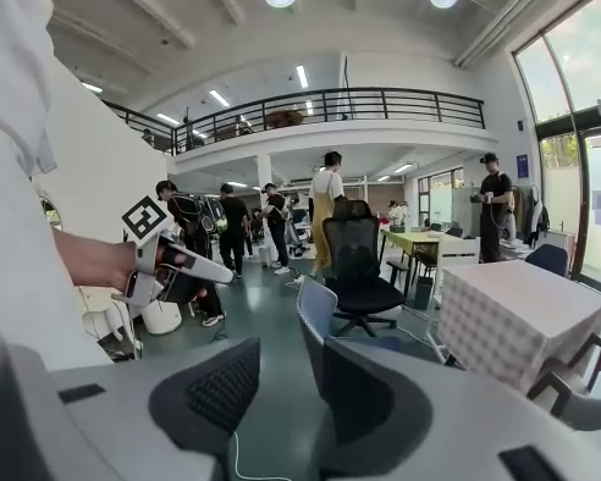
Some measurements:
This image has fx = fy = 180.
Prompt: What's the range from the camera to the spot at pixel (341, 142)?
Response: 341.7 cm.

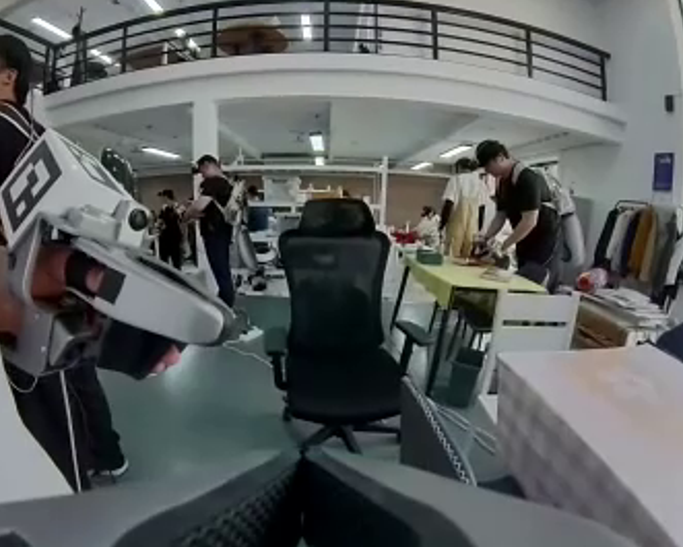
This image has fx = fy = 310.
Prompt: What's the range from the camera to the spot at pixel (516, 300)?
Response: 110.4 cm.

